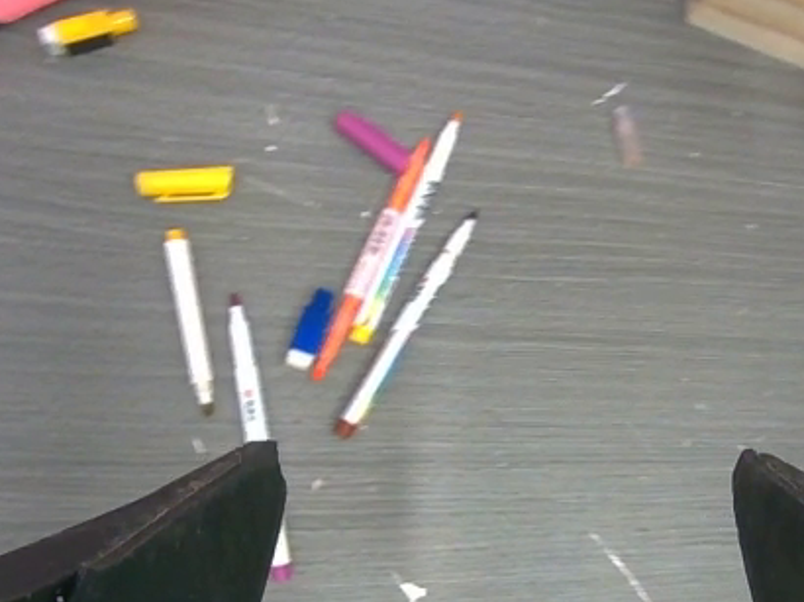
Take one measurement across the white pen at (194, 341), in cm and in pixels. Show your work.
Physical size ≈ 8.7 cm
Opposite edges: (173, 229), (208, 414)
Size in the image = √((208 − 173)² + (414 − 229)²) = 188 px
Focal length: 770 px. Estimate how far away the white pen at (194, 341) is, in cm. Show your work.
Depth = focal length × physical size ÷ size in the image = 770 × 8.7 ÷ 188 = 35.6 cm
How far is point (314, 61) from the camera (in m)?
0.39
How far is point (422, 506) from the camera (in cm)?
37.8
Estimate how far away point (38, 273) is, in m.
0.34
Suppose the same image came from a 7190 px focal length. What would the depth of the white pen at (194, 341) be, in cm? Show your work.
Depth = focal length × physical size ÷ size in the image = 7190 × 8.7 ÷ 188 = 332.7 cm
